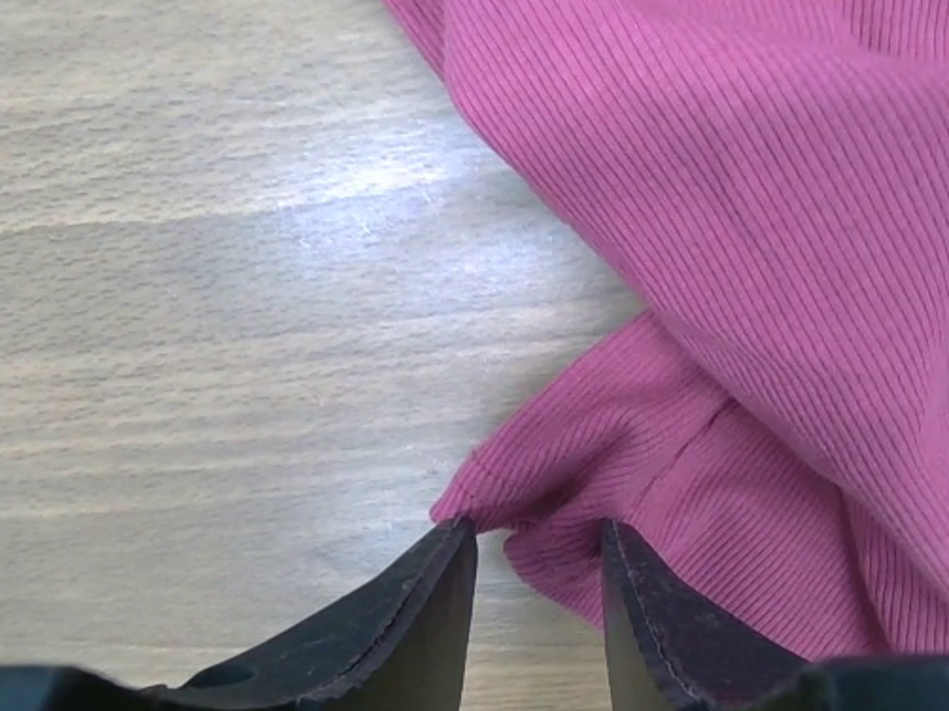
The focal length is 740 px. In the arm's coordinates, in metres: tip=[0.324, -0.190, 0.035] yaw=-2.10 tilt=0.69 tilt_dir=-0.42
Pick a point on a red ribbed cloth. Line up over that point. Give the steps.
Red ribbed cloth: at (876, 415)
Where the gripper would land: (540, 524)
Offset right in the image ≈ 0.057 m
Offset up in the image ≈ 0.029 m
Image right, in the arm's axes = (cos(yaw), sin(yaw)) = (cos(-2.10), sin(-2.10)) = (-0.505, -0.863)
Image up, in the arm's axes = (-sin(yaw), cos(yaw)) = (0.863, -0.505)
Move = offset right * image right + offset up * image up = 0.057 * (-0.505, -0.863) + 0.029 * (0.863, -0.505) = (-0.004, -0.064) m
New position = tip + move = (0.324, -0.190) + (-0.004, -0.064) = (0.320, -0.254) m
Length of the move = sqrt((-0.004)^2 + (-0.064)^2) = 0.064 m
Already lined up (within 0.02 m)? 0.064 >= 0.02, so no
